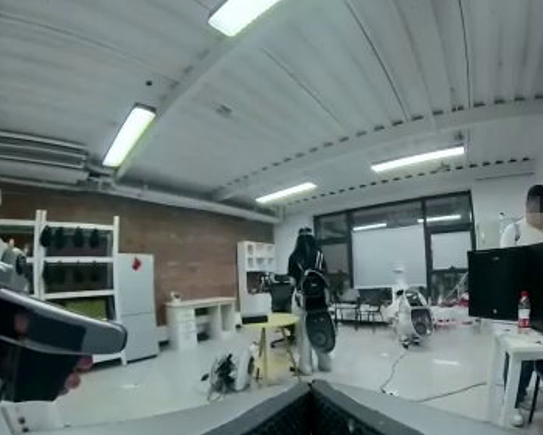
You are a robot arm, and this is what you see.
| farther from lens, the spot at pixel (194, 173) or the spot at pixel (129, 283) | The spot at pixel (194, 173). |
| estimated depth of the spot at pixel (382, 322) | 3.8 metres. |
| the spot at pixel (449, 393) depth estimate | 1.2 metres. |
| the spot at pixel (197, 76) z-depth | 1.8 metres. |
| the spot at pixel (183, 232) to the spot at pixel (129, 283) straight line | 1.6 metres. |
| camera depth of the spot at pixel (183, 232) | 4.4 metres. |
